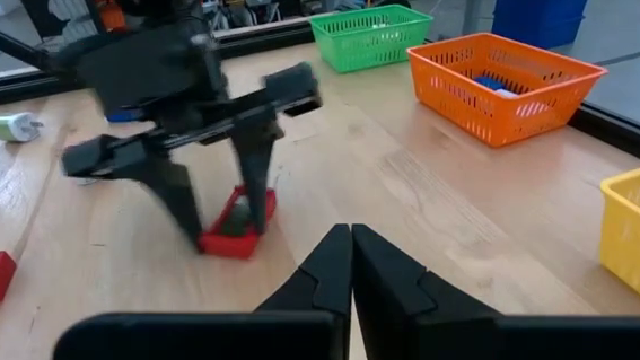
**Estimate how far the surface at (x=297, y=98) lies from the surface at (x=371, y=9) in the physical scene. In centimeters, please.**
40.3 centimetres

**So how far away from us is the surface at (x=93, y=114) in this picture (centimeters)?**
46.8 centimetres

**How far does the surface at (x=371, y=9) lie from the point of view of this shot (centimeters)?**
56.3 centimetres

